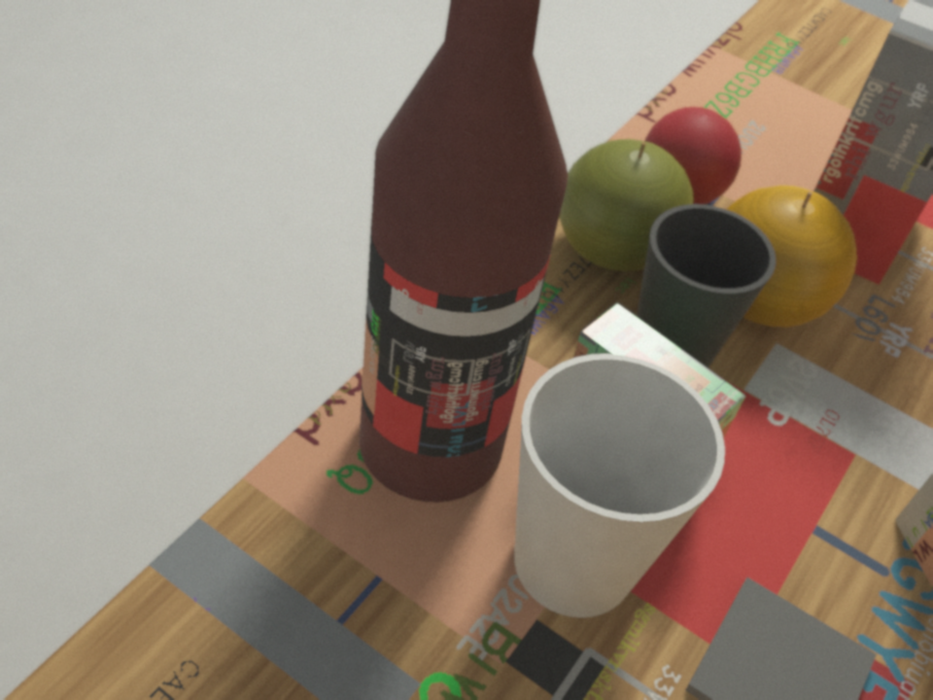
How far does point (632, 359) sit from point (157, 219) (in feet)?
3.896

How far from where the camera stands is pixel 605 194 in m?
0.592

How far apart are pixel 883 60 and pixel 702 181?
126 millimetres

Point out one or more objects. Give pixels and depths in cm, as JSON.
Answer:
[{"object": "cup", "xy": [707, 261], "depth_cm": 58.4}, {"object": "ball", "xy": [701, 149], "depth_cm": 64.3}]

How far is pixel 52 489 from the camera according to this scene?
1.198 meters

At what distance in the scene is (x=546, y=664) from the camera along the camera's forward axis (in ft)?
1.545

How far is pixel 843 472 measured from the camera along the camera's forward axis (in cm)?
56.1

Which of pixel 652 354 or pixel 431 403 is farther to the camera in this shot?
pixel 652 354

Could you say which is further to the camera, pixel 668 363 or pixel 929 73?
pixel 929 73

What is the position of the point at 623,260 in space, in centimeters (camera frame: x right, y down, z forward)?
(9.2, -5.3, 60.9)

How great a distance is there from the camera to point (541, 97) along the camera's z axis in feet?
1.228

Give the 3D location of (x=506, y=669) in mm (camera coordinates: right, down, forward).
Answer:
(18, 144, 467)

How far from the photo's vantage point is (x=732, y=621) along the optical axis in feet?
1.600

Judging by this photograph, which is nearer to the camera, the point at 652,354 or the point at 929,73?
the point at 652,354

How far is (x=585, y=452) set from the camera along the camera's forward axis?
492 millimetres

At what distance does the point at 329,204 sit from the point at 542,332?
101.4 cm

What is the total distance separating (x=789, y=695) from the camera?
467mm

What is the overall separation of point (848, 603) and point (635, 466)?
0.131 m
